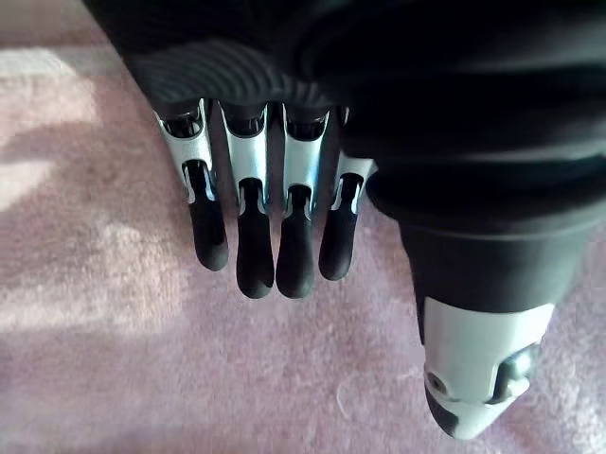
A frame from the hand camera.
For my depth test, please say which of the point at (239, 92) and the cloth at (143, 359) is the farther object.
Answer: The cloth at (143, 359).
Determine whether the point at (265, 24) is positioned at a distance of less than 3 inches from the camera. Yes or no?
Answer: Yes.
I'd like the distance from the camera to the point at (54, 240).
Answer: 131 millimetres.
